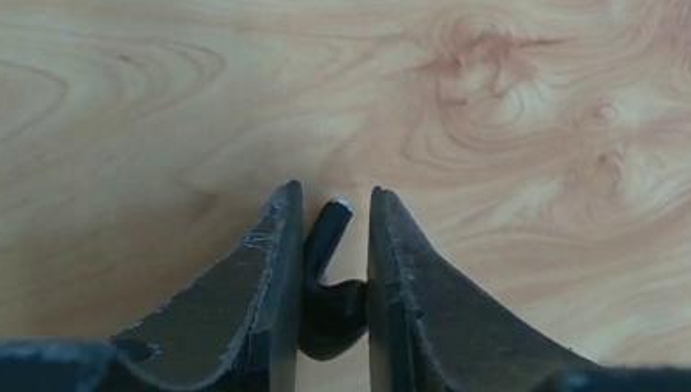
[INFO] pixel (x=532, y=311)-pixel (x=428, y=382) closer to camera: pixel (x=428, y=382)
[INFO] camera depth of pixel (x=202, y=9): 0.144 m
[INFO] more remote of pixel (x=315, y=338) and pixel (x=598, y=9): pixel (x=598, y=9)
